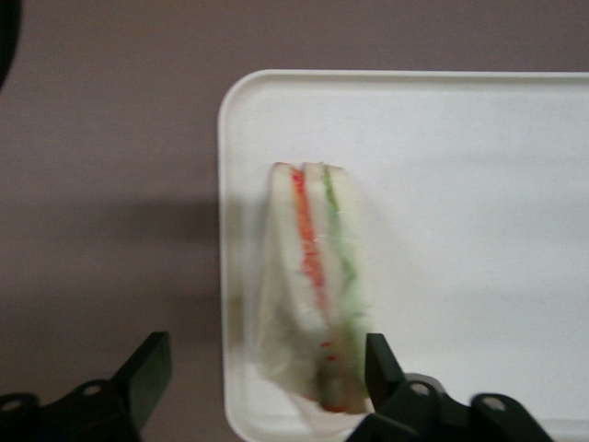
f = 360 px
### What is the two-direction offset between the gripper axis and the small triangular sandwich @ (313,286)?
Right 0.8 inches; up 0.7 inches

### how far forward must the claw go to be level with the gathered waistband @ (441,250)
I can't spot any gathered waistband.

